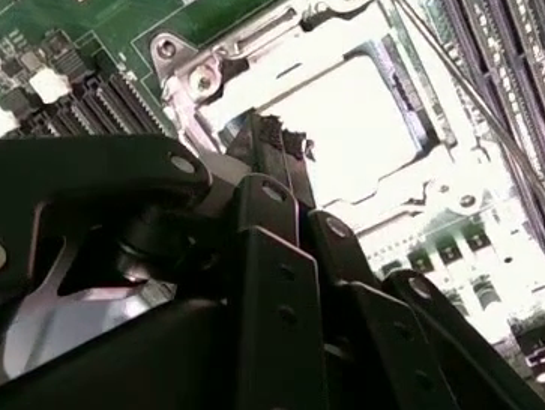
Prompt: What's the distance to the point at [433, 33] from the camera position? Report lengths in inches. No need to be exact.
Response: 7 in.

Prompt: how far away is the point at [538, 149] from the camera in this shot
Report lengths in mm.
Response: 193 mm.

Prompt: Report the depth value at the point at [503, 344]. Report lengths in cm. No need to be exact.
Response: 24 cm.

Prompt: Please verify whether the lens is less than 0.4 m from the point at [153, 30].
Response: Yes.

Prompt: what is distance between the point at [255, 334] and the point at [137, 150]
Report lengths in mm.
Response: 49 mm.

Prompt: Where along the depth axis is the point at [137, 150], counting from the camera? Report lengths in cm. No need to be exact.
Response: 11 cm.

